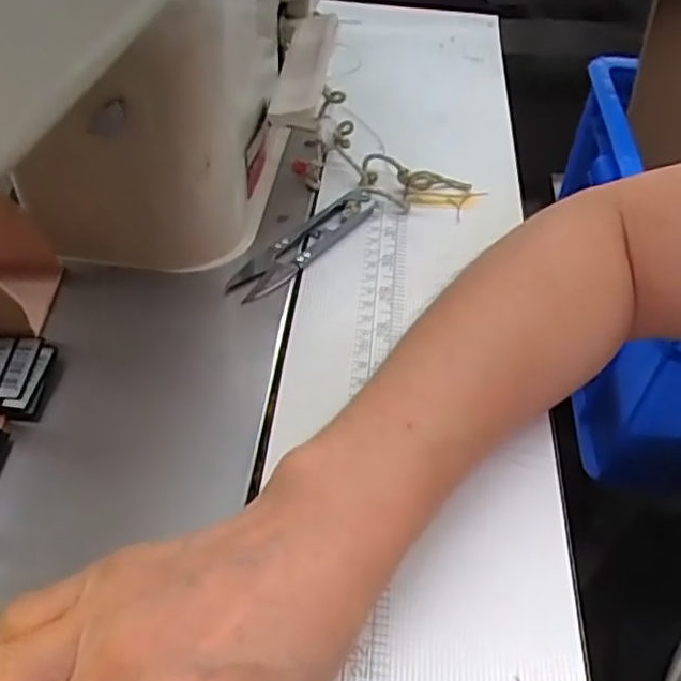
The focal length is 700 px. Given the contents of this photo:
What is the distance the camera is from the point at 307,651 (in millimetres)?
189

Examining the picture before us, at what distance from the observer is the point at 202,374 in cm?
31.9

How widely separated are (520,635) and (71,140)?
26.9cm

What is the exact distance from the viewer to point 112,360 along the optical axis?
0.315m

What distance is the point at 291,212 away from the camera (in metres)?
0.391

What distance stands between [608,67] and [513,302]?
0.479 metres

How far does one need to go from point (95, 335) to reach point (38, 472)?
72 millimetres

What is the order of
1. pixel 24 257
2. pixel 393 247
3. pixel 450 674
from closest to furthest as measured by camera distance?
pixel 450 674 < pixel 24 257 < pixel 393 247

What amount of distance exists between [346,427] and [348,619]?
0.062 meters

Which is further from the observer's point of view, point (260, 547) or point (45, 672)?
point (260, 547)

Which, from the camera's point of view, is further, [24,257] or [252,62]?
[252,62]

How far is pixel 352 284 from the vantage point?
356 millimetres

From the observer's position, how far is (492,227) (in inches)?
15.67

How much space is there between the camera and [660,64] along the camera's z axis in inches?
27.81

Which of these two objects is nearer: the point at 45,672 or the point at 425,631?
the point at 45,672

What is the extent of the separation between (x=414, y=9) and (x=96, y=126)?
1.247 feet

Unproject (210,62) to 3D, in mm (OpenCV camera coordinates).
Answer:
(-56, -120, 299)

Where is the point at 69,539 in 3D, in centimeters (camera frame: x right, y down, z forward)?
(-10.3, 7.5, 26.3)

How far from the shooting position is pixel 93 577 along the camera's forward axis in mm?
201

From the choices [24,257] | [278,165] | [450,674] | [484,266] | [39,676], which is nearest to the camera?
[39,676]

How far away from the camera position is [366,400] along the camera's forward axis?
0.248 meters

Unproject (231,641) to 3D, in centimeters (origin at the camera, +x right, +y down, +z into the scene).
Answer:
(-2.8, 7.8, 18.1)

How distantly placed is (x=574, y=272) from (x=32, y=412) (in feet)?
0.760
